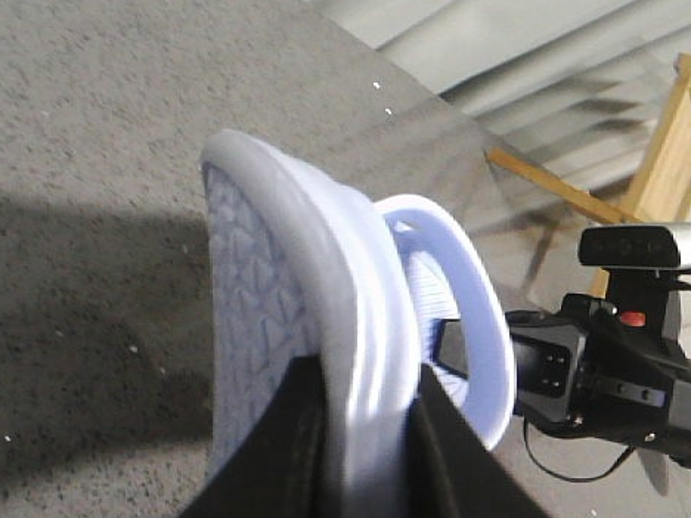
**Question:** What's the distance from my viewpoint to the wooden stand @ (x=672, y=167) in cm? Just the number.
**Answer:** 97.5

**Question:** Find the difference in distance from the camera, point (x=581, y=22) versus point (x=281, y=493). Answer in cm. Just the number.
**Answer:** 70.7

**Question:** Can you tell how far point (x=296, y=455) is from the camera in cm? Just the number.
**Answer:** 8.6

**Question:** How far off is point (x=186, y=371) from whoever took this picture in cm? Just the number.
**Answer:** 34.0

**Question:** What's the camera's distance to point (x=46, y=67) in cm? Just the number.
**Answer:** 32.2

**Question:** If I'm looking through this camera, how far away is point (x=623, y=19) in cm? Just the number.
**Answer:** 83.6

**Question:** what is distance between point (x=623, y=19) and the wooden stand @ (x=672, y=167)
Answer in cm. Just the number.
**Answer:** 23.9

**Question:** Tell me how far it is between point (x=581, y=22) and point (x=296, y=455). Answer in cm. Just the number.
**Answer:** 80.0

